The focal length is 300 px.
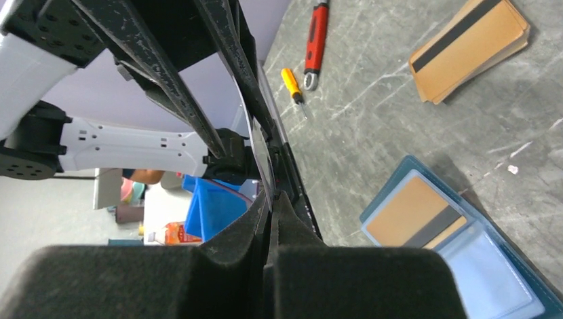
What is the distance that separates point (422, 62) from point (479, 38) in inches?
2.10

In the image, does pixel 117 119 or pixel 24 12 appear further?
pixel 117 119

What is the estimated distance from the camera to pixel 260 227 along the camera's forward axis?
0.303 ft

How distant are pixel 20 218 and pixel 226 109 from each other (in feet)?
9.444

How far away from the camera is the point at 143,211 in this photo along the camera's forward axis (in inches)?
106.86

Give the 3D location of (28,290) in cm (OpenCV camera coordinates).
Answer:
(-2.6, 1.4, 3.0)

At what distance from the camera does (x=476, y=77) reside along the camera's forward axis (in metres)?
0.248

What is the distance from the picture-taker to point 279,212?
0.353 feet

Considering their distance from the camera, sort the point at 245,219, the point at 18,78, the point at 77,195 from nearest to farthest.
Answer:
the point at 245,219, the point at 18,78, the point at 77,195

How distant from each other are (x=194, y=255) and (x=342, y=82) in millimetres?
413

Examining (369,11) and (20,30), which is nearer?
(20,30)

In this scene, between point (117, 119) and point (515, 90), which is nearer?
point (515, 90)

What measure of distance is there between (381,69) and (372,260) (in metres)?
0.356

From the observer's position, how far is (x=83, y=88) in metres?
0.694

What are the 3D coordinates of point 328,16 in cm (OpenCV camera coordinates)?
(7.4, -22.4, 45.9)

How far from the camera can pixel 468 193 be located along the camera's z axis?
247mm

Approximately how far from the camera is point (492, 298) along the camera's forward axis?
0.209 m

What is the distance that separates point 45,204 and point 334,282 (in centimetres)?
348.0

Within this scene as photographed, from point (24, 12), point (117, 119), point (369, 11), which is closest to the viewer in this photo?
point (24, 12)

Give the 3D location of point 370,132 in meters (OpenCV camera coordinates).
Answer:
(0.109, -0.033, 0.358)

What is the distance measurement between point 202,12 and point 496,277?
10.08 inches

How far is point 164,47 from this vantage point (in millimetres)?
166

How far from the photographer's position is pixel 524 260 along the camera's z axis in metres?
0.207
